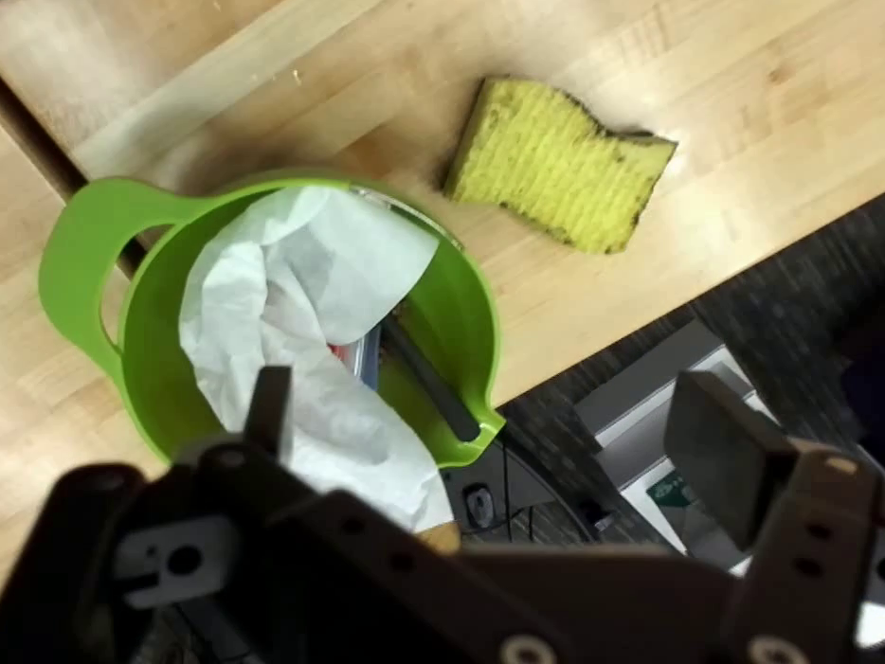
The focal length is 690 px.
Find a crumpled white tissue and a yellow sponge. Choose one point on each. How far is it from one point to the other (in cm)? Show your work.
Crumpled white tissue: at (308, 284), depth ≈ 35.3 cm
Yellow sponge: at (564, 167), depth ≈ 37.4 cm
Difference across the image ≈ 15.1 cm
Depth difference = 37.4 - 35.3 = 2.1 cm
Total distance = sqrt(difference across the image^2 + depth difference^2) = sqrt(15.1^2 + 2.1^2) = 15.2 cm
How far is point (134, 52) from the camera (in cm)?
36.1
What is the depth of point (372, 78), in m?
0.378
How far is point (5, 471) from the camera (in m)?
0.469
